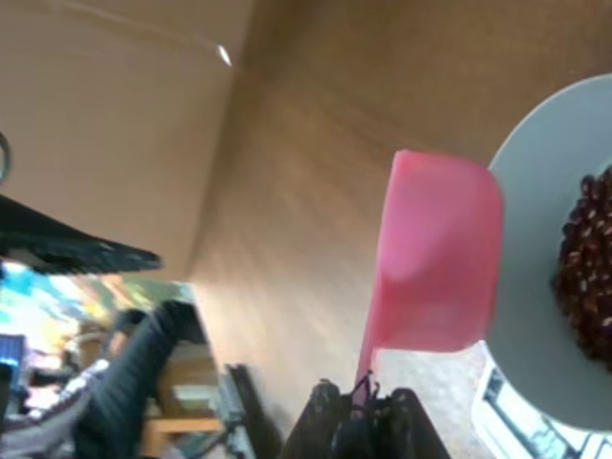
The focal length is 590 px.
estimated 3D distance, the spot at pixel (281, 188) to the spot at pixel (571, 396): 52cm
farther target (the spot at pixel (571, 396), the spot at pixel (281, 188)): the spot at pixel (281, 188)
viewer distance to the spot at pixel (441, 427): 38cm
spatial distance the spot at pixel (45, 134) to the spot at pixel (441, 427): 76cm
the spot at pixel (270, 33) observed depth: 81cm
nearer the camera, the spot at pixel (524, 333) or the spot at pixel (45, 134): the spot at pixel (524, 333)
